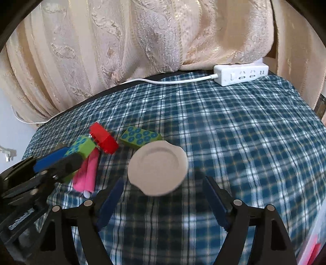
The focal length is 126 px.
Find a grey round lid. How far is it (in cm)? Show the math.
Position in the image: (158, 168)
Edges: (140, 190), (176, 145)
Span in pixels = √((176 − 140)² + (190 − 145)²) = 58 px
Physical span ≈ 6.1 cm
Distance = focal length × physical span ÷ span in pixels = 126 × 6.1 ÷ 58 = 13.3 cm
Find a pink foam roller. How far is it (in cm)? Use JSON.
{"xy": [88, 173], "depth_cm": 15.3}
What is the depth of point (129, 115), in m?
0.24
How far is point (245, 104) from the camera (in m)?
0.19
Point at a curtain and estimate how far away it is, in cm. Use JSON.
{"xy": [143, 41], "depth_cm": 21.4}
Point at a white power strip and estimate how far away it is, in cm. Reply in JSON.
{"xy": [241, 74], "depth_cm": 22.0}
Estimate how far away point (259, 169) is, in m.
0.12
